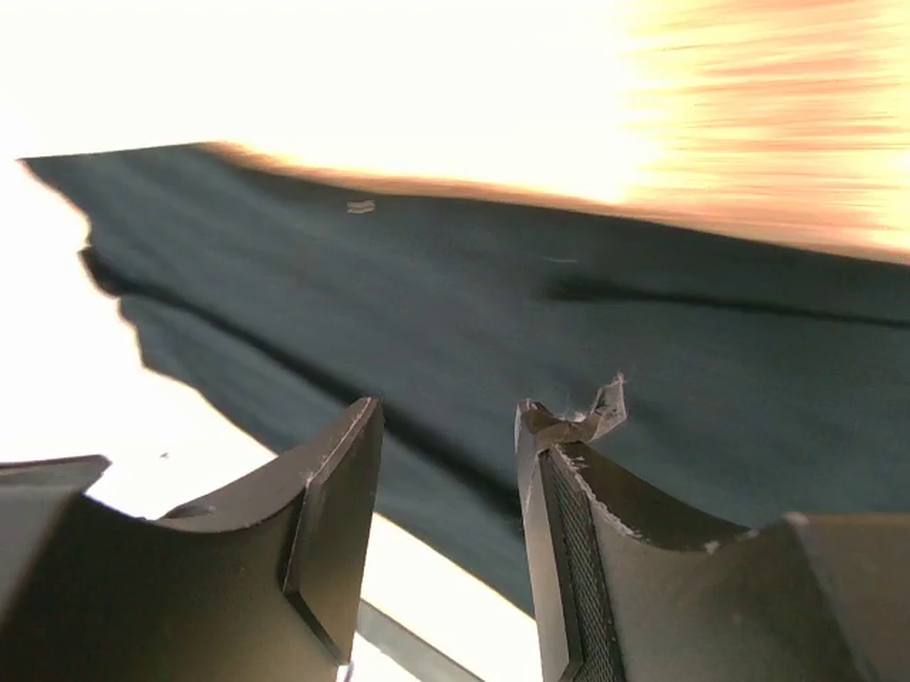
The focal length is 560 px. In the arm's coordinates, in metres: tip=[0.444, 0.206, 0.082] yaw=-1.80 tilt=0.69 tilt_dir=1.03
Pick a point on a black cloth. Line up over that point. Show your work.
Black cloth: pixel (289, 299)
Spot straight below the gripper: (553, 312)
Error right in the image ≈ -0.152 m
Error up in the image ≈ -0.059 m (as if seen from straight overhead; perspective puts the point's pixel above the landing spot)
Image right, in the arm's axes = (cos(yaw), sin(yaw)) = (cos(-1.80), sin(-1.80)) = (-0.227, -0.974)
Image up, in the arm's axes = (-sin(yaw), cos(yaw)) = (0.974, -0.227)
Move = error right · image right + error up · image up = -0.152 · (-0.227, -0.974) + (-0.059) · (0.974, -0.227) = (-0.023, 0.161) m
New position = tip + move = (0.444, 0.206) + (-0.023, 0.161) = (0.421, 0.367) m
Distance to move = √((-0.023)² + 0.161²) = 0.163 m
Lined up before moving (within 0.02 m)? 0.163 ≥ 0.02, so no
